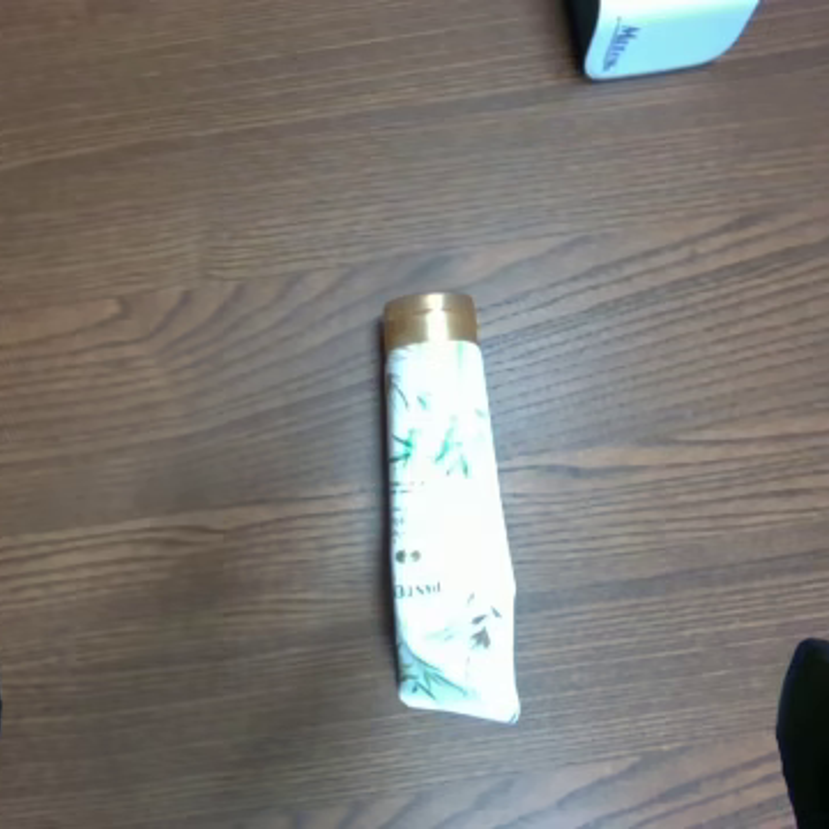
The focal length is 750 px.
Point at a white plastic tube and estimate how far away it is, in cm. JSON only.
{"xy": [450, 542], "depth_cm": 35.5}
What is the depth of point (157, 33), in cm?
43.2
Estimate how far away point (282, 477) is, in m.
0.400
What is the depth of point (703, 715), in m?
0.389
